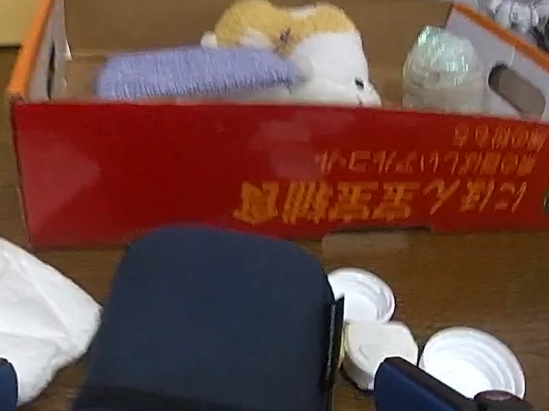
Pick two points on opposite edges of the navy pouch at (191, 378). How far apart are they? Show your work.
Actual size ~ 6.8 cm
Endpoints: (88, 367), (330, 395)
Size in the image = sqrt((330 - 88)**2 + (395 - 367)**2) = 244 px
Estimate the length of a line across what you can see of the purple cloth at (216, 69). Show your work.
Actual size ~ 10.1 cm
Endpoints: (97, 77), (295, 65)
Size in the image = sqrt((295 - 97)**2 + (77 - 65)**2) = 198 px
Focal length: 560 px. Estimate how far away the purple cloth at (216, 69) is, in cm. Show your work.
Distance = focal length * actual size / size in the image = 560 * 10.1 / 198 = 28.6 cm
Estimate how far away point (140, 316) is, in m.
0.159
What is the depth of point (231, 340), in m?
0.150
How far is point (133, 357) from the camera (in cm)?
14.9
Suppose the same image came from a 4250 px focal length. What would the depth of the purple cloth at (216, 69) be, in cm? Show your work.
Distance = focal length * actual size / size in the image = 4250 * 10.1 / 198 = 216.8 cm
